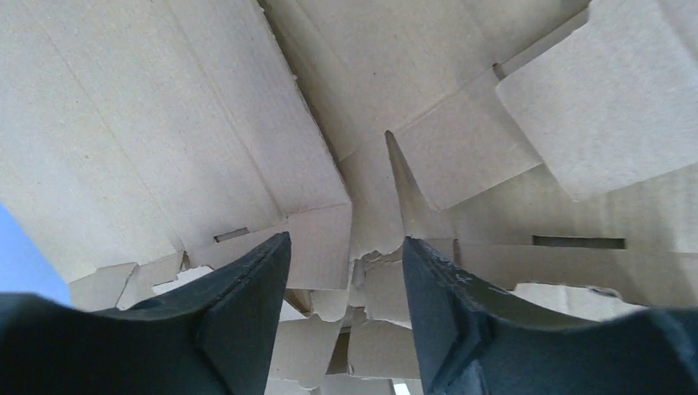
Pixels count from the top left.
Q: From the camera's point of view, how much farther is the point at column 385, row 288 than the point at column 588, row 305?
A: 6.8 centimeters.
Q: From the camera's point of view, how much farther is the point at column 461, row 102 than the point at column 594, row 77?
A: 3.8 centimeters.
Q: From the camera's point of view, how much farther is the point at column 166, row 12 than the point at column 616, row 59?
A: 7.4 centimeters.
